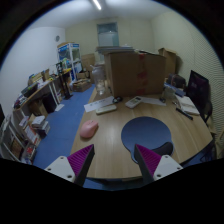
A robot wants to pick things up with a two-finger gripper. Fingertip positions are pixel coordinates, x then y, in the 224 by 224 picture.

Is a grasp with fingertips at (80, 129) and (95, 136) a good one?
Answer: Yes

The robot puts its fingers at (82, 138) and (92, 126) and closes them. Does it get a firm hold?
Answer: No

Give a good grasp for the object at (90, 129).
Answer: [[78, 133], [96, 133]]

